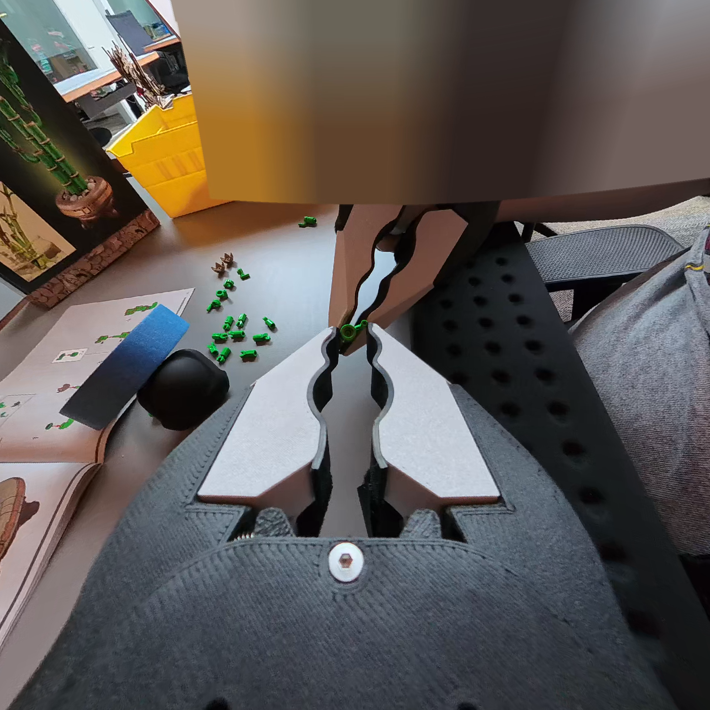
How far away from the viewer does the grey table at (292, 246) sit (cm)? Approximately 34.7 cm.
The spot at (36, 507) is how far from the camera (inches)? Approximately 7.9 in.
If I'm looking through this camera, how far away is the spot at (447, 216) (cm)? Approximately 16.8 cm.
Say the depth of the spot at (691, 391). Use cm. Approximately 15.9 cm.
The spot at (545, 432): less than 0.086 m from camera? No.
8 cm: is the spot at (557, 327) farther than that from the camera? Yes.
